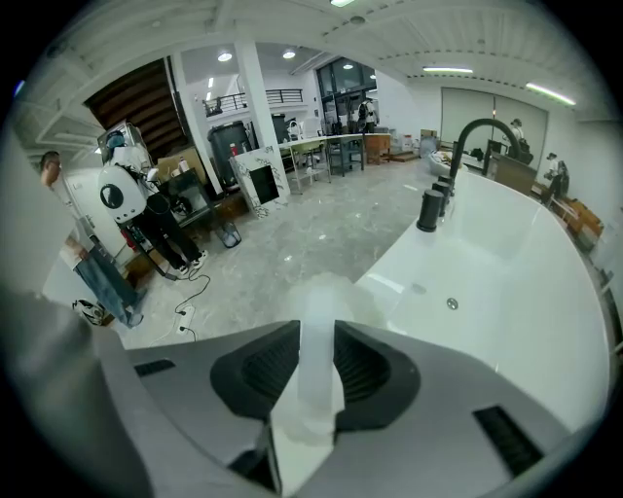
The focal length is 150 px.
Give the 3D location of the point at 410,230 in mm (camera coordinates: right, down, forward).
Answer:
(219, -49, 303)

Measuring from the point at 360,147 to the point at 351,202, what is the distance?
186.6 cm

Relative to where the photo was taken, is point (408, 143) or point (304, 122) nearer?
point (304, 122)

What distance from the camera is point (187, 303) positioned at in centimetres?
93.3

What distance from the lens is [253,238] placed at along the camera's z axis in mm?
1478

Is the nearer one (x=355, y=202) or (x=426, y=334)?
(x=426, y=334)

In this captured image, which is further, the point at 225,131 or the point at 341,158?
the point at 341,158

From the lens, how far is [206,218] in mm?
1816

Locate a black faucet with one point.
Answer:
(459,146)

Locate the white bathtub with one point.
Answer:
[506, 293]

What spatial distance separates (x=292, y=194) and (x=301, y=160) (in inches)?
34.23

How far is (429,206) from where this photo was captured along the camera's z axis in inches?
10.00

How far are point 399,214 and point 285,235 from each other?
3.838ft

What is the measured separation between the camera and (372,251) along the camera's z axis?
1045mm

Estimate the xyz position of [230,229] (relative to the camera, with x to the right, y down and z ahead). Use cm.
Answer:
(-88.4, -23.3, 140.3)

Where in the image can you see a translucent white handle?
(316, 365)

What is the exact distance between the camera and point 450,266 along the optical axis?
0.215 meters

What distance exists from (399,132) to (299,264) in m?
5.703

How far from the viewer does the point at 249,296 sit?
36.51 inches

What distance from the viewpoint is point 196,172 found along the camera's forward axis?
110.0 cm
